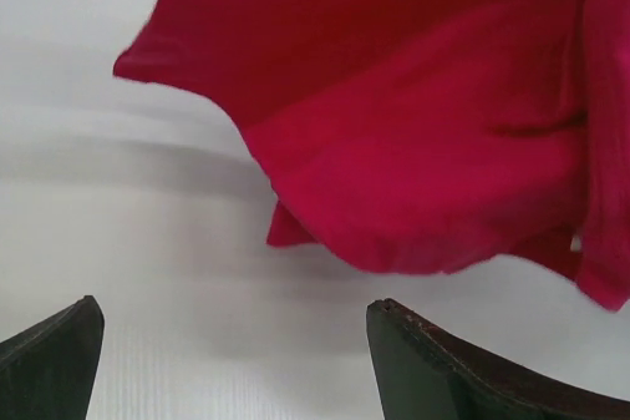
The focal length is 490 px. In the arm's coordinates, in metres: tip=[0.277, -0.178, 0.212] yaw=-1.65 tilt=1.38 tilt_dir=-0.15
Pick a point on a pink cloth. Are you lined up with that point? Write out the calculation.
Pink cloth: at (410, 89)
Spot straight below the gripper: (146, 416)
Error right in the picture ≈ 0.097 m
Error up in the picture ≈ 0.139 m
Picture right, in the arm's axes = (cos(yaw), sin(yaw)) = (cos(-1.65), sin(-1.65)) = (-0.079, -0.997)
Picture up, in the arm's axes = (-sin(yaw), cos(yaw)) = (0.997, -0.079)
Move = error right × picture right + error up × picture up = 0.097 × (-0.079, -0.997) + 0.139 × (0.997, -0.079) = (0.131, -0.108) m
New position = tip + move = (0.277, -0.178) + (0.131, -0.108) = (0.408, -0.286) m
Distance to move = √(0.131² + (-0.108)²) = 0.170 m
Lined up (within 0.02 m)? 0.170 ≥ 0.02, so no
